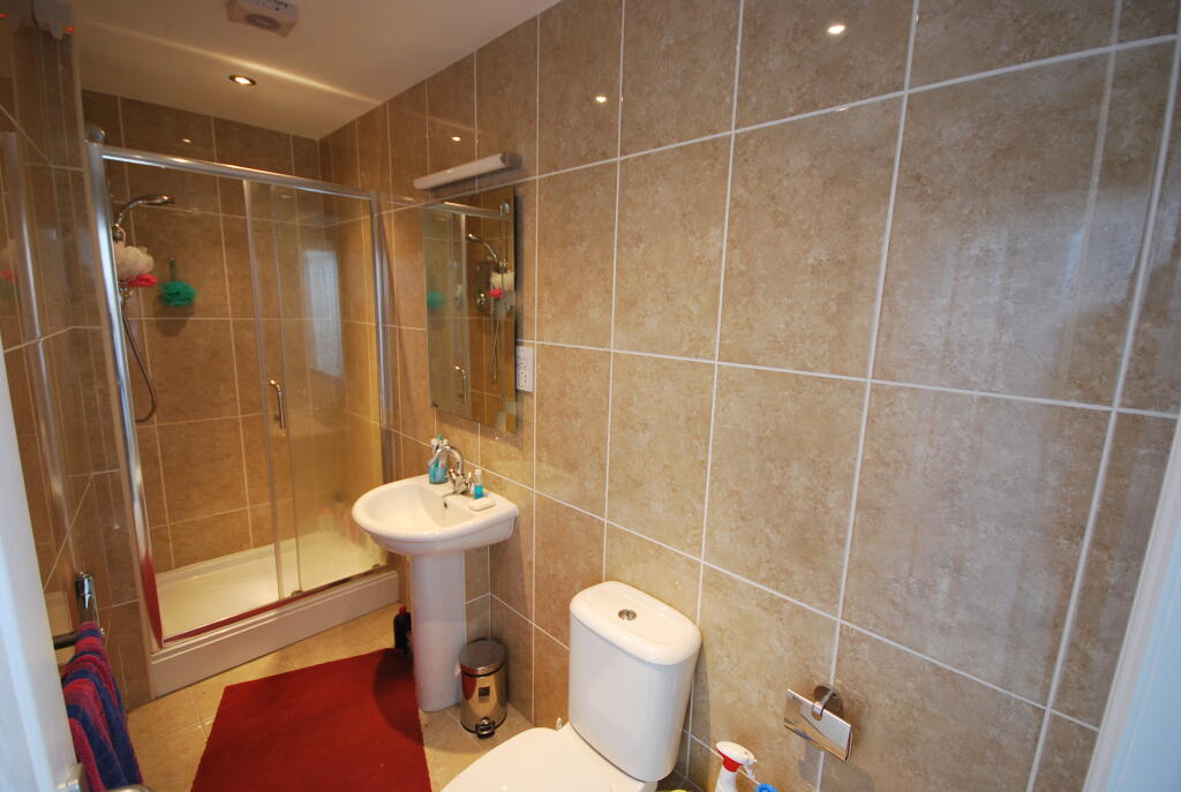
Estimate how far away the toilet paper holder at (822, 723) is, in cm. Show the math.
Edges: (823, 685), (824, 751)
Physical size ~ 14.3 cm
Size in the image = sqrt((824 - 823)**2 + (751 - 685)**2) = 66 px
Focal length ~ 490 px
Depth = focal length * physical size / size in the image = 490 * 14.3 / 66 = 106.2 cm
